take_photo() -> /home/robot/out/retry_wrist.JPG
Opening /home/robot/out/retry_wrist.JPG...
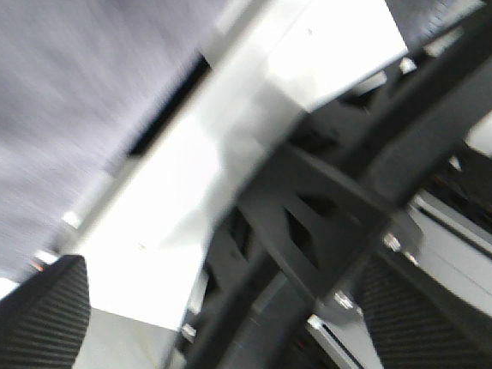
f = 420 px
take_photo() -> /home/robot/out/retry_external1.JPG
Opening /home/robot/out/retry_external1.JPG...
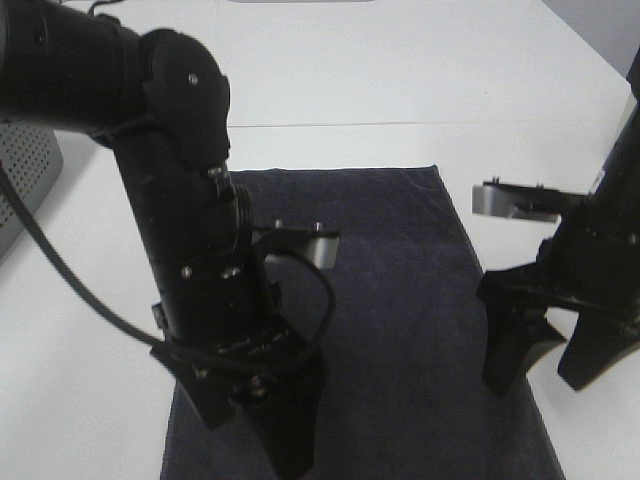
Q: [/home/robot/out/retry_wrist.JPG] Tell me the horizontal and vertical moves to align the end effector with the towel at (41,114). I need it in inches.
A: Left by 3.0 inches, up by 1.3 inches.
